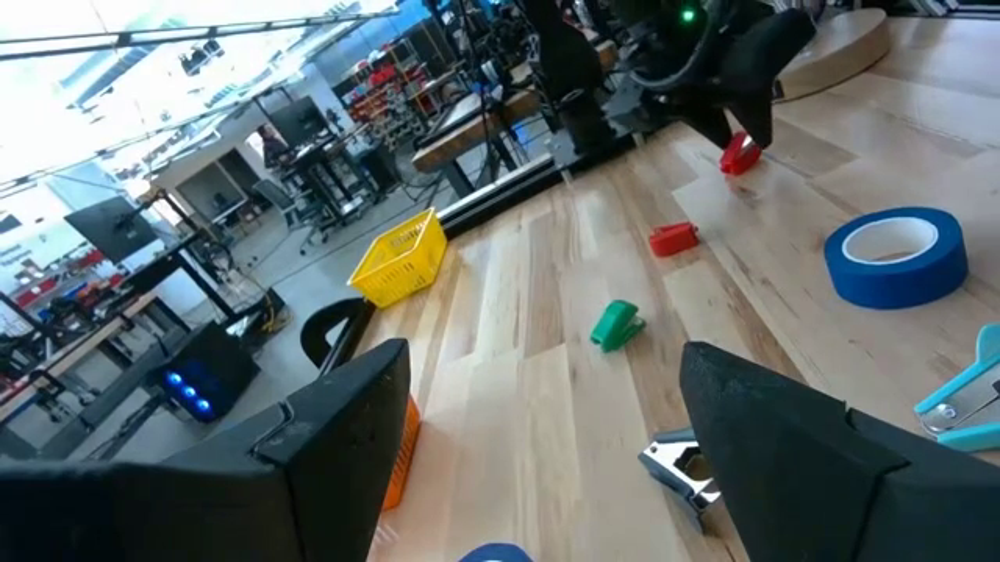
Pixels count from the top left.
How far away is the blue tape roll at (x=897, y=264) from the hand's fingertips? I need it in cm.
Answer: That's about 23.0 cm.
